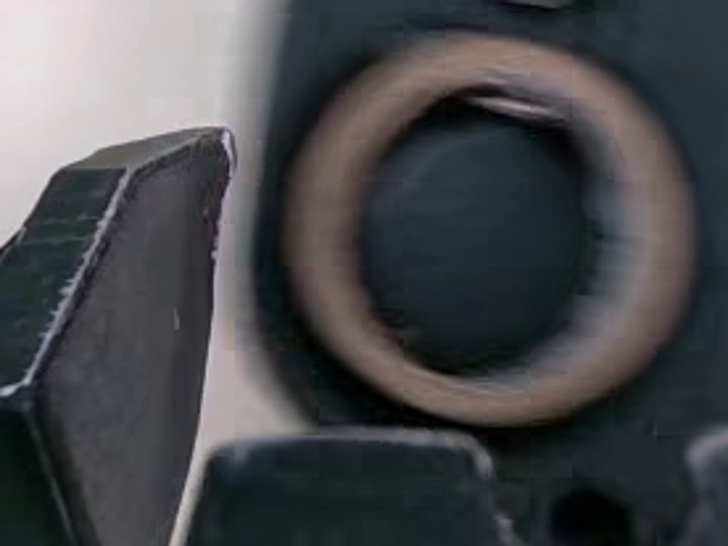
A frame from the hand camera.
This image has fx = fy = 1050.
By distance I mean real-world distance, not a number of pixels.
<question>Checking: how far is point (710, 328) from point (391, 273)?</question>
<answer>Best guess: 1.7in.</answer>
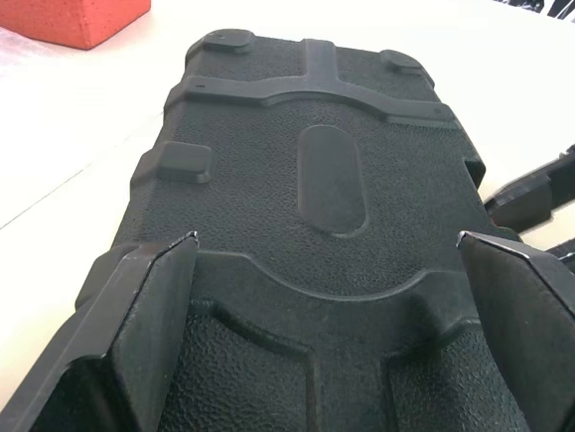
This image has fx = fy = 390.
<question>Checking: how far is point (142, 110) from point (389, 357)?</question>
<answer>Best guess: 8.4in.</answer>
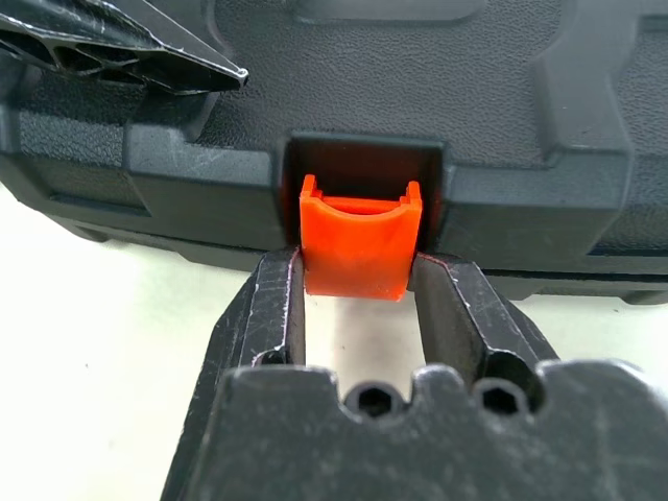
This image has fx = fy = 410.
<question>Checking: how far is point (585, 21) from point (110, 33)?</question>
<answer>Best guess: 4.9in.</answer>
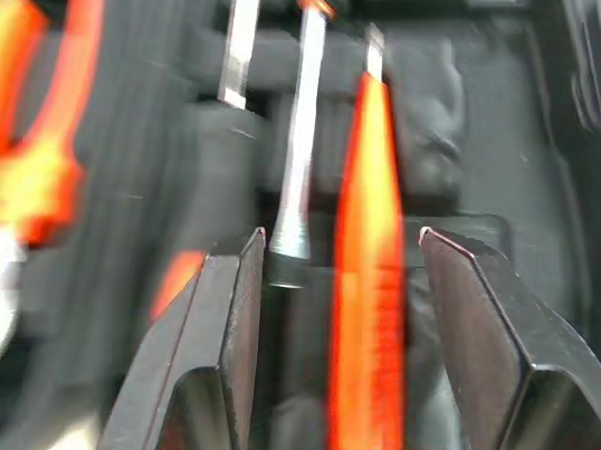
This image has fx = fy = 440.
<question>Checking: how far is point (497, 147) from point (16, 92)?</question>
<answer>Best guess: 6.2in.</answer>
